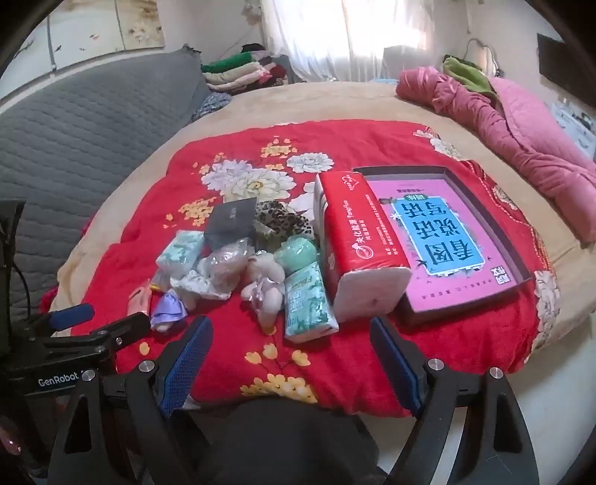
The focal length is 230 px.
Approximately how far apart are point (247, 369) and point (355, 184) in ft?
0.833

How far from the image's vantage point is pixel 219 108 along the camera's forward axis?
118.1 cm

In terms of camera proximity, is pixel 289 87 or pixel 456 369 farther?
pixel 289 87

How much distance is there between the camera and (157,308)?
0.242 metres

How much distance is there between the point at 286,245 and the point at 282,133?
502 millimetres

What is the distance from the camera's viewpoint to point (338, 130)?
1.983 feet

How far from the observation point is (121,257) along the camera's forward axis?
14.37 inches

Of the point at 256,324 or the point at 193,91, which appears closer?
the point at 256,324

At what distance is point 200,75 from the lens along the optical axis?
1.269 metres

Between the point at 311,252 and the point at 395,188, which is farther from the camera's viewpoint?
the point at 395,188

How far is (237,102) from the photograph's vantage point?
1.247 meters

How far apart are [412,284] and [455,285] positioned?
0.066m

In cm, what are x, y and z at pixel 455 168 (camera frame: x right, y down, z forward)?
(37.9, -20.4, 41.5)

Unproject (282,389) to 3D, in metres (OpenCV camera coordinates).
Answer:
(-0.011, 0.136, 0.206)

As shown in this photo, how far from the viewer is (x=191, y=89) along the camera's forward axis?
1.159 metres

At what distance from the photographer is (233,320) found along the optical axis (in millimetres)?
259

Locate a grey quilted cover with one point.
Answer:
(93,123)

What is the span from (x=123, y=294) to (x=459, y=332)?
19.49 inches
